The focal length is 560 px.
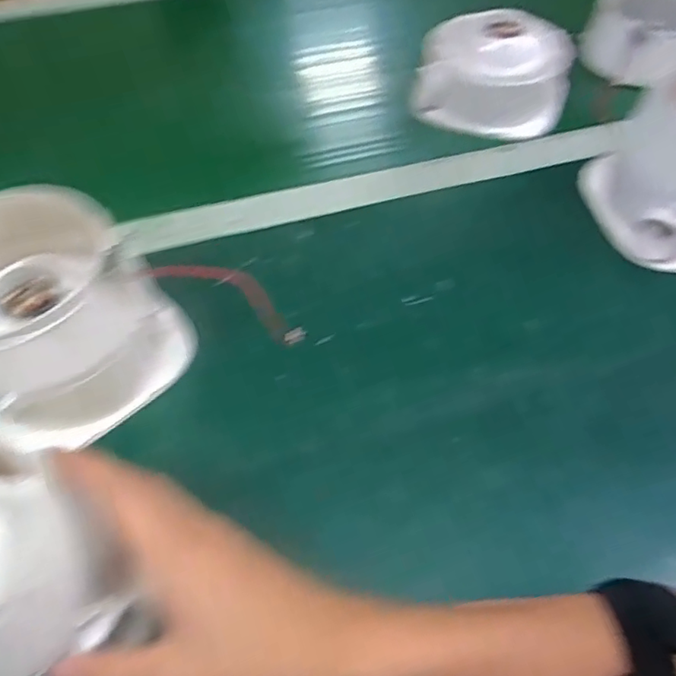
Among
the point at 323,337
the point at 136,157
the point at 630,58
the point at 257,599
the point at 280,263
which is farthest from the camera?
the point at 136,157

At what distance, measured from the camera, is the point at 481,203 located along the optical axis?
1.513ft

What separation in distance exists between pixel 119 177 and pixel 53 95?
115 mm

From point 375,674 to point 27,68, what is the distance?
75.0 centimetres

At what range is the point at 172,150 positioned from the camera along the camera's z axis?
79.8cm

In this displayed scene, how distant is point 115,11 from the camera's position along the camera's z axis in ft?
2.331

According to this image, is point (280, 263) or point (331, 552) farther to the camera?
point (280, 263)

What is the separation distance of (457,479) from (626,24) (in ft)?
1.632

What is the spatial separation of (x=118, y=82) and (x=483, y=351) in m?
0.618

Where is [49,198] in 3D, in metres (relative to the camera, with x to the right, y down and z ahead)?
(-0.181, -0.088, 0.367)

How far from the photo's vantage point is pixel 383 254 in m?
0.442

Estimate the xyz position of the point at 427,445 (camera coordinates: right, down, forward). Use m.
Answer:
(0.059, 0.071, 0.359)

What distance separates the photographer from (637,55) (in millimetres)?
560

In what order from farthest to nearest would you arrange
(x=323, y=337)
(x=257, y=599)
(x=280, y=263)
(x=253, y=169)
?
(x=253, y=169), (x=280, y=263), (x=323, y=337), (x=257, y=599)

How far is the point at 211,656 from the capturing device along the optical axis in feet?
0.781

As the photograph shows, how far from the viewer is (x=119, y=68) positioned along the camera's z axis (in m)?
0.739

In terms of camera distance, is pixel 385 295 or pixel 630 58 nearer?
pixel 385 295

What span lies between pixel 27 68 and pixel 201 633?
0.698 meters

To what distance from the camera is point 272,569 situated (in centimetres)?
24.9

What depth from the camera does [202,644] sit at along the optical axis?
240mm

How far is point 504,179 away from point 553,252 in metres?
0.079

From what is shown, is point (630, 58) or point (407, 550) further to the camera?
point (630, 58)

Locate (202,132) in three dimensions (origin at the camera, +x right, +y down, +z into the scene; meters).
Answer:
(-0.187, -0.286, 0.807)
